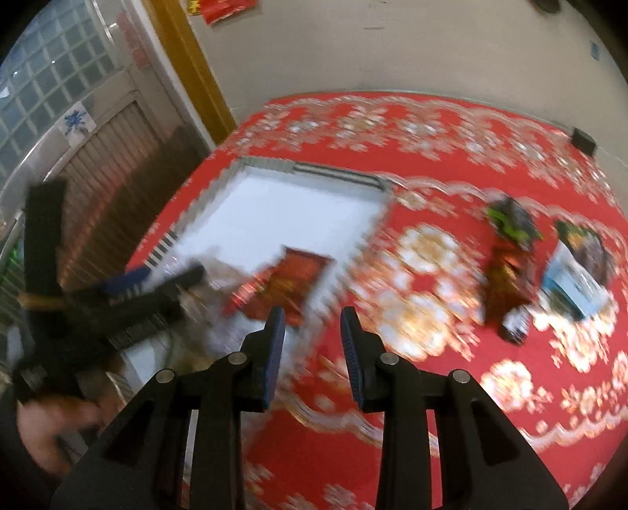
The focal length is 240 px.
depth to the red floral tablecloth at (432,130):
31 cm
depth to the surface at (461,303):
18 cm
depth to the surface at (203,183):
38 cm
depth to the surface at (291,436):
15 cm
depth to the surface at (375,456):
13 cm
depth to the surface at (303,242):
25 cm
